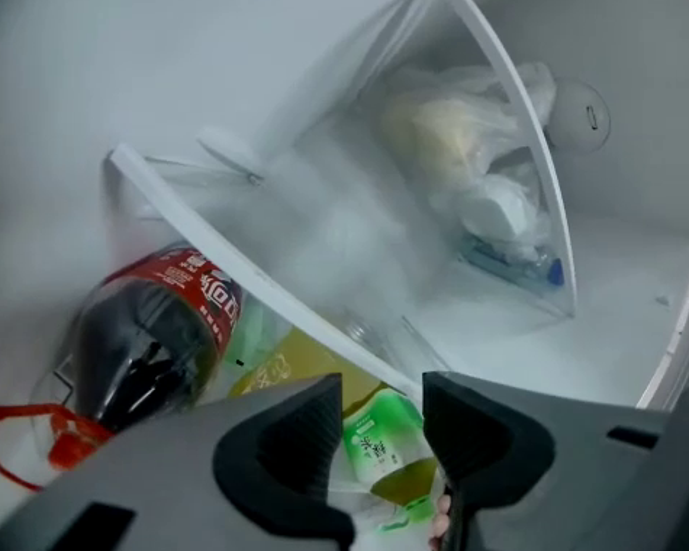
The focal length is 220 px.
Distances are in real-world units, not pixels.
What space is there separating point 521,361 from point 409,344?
213 mm

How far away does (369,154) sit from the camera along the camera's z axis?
0.352 meters

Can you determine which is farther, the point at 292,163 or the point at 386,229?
the point at 386,229

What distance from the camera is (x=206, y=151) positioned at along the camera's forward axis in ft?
0.431

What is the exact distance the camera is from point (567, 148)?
8.21 inches

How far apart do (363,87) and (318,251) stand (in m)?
0.272

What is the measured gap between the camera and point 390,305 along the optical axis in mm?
463

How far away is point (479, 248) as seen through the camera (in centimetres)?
35.7

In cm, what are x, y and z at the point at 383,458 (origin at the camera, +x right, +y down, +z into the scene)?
(3.7, 21.6, 21.1)

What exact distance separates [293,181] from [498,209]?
307 mm

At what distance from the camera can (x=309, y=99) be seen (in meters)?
0.191

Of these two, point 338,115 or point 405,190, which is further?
point 405,190

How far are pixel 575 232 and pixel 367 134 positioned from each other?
42.6 cm

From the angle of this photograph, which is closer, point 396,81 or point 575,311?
point 575,311

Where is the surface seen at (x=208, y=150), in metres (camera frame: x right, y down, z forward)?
(-0.097, -0.084, 0.131)

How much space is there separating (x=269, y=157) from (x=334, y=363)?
0.271m

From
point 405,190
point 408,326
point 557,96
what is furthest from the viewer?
point 408,326

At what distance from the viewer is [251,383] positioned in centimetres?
19.5

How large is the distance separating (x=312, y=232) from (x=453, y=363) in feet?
1.078

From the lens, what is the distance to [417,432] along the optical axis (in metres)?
0.228

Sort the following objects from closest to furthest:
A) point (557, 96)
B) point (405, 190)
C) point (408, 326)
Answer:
point (557, 96) → point (405, 190) → point (408, 326)

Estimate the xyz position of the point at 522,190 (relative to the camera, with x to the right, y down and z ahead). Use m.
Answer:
(0.208, -0.103, 0.197)

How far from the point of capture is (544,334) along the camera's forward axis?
23.4 centimetres
